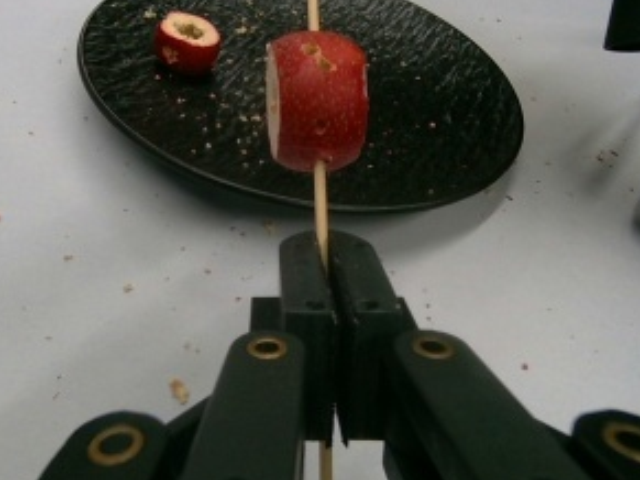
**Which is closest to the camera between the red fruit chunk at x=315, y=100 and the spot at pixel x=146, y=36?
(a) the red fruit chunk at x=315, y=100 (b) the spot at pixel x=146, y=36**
(a)

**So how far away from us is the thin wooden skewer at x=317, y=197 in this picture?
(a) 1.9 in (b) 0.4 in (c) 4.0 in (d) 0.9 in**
(c)

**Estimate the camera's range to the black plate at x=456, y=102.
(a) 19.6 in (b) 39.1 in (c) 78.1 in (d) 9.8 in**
(d)

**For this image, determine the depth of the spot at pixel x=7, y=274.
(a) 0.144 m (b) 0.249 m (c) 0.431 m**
(a)

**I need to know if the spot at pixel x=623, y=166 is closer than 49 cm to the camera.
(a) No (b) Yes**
(b)

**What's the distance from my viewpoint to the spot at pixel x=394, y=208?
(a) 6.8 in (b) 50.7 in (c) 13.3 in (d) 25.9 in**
(a)

